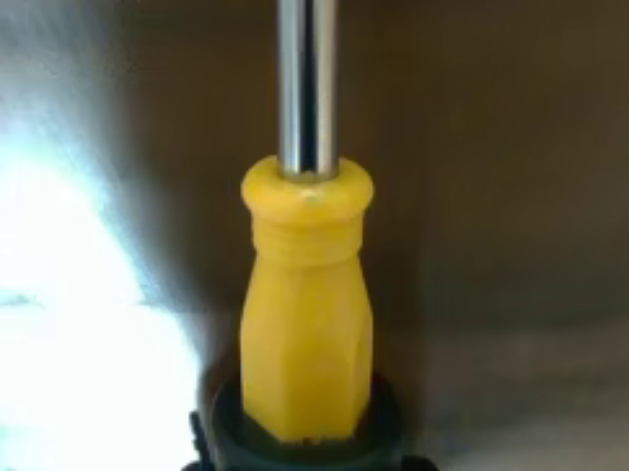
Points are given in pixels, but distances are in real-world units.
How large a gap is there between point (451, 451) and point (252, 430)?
0.100ft

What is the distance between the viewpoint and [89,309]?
0.297 feet

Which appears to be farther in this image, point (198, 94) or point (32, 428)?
point (32, 428)

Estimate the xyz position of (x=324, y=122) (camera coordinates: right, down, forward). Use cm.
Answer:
(0.1, -1.0, 7.2)

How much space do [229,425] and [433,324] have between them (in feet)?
0.082

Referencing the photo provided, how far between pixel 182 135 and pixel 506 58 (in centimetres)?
3.1

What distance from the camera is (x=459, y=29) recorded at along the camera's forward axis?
0.076 meters

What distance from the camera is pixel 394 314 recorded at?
0.091 m

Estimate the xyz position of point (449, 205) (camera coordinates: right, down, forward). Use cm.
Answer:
(1.3, -0.3, 8.4)

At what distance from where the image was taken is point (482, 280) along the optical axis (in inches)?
3.48

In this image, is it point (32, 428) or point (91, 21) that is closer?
point (91, 21)

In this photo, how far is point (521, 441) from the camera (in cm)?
9.9

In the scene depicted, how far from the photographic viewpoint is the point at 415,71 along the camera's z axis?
0.078 metres

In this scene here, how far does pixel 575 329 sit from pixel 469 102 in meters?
0.029

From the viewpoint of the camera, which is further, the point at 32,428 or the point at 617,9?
the point at 32,428

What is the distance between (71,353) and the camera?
93 mm

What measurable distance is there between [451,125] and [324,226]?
1.7cm

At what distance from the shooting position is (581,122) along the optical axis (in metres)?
0.080

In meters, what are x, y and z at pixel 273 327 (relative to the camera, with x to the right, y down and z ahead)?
(-0.004, 0.008, 0.076)

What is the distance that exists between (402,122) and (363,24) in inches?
0.40

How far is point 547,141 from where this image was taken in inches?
3.19
